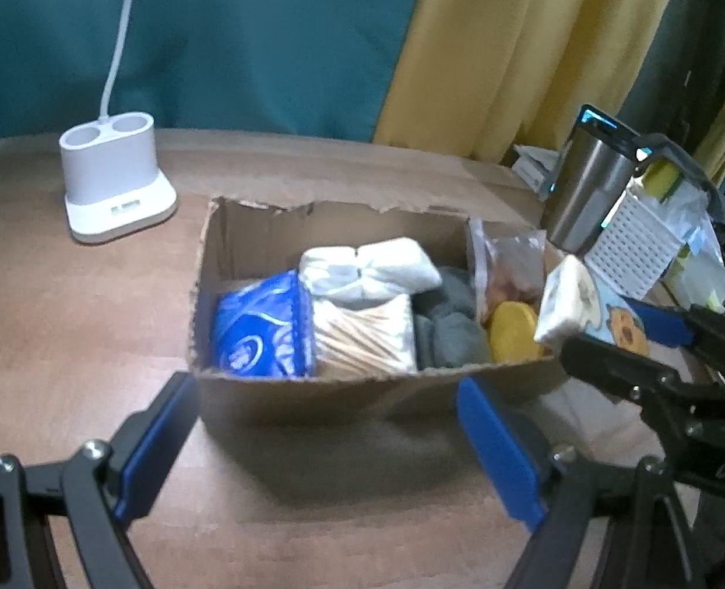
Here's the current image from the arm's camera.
1. How far back from the lens is the point at (109, 453) (metres)? Just the number.
0.062
2. The point at (122, 293) and the point at (376, 139): which is further from the camera?
point at (376, 139)
3. Compare the depth of the point at (352, 86) and the point at (557, 519); which is closer to the camera?
point at (557, 519)
4. At what distance from the camera does the point at (123, 178) appear (metres)? Just the number.
0.248
5. If I'm looking through this camera, how far away is the point at (368, 121) (metres)? Just the number.
0.450
6. How far apart are the point at (368, 121) and the point at (557, 519) in real space, point to point (metres)? Just the number.
0.487
